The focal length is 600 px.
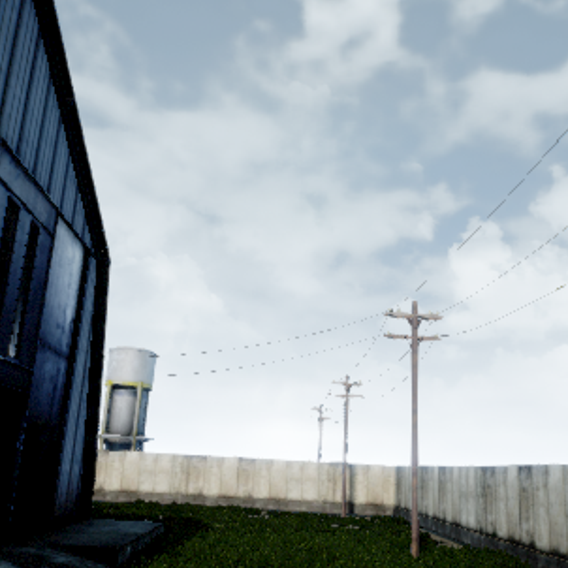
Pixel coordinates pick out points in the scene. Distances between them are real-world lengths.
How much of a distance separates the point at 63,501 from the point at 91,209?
11352 mm

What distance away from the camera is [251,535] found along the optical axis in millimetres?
26479

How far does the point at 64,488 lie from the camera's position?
22.8m

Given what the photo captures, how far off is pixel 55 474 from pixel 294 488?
86.0 ft

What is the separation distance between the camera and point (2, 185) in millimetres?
16335

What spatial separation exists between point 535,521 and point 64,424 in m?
17.5

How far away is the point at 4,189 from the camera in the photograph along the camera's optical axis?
16456 mm

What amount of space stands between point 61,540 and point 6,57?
1414 centimetres

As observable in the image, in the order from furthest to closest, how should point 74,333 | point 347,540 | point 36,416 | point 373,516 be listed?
point 373,516
point 347,540
point 74,333
point 36,416

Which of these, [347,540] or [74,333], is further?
[347,540]

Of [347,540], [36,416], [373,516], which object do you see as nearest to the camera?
[36,416]

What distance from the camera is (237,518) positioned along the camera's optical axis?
1282 inches

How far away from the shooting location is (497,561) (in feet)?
66.4

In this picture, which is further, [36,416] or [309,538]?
[309,538]

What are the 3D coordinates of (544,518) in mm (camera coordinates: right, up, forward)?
(9102, -8234, 20479)

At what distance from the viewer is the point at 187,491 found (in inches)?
1734

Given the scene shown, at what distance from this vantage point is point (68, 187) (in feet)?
71.6

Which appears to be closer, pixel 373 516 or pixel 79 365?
pixel 79 365

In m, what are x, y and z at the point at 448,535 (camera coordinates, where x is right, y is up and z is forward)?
(8.61, -13.22, 30.71)

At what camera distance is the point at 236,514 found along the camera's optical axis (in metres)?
36.6

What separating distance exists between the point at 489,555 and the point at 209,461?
26.3m

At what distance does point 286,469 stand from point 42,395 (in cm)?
2792

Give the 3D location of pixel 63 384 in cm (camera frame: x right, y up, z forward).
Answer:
(-813, -376, 2209)
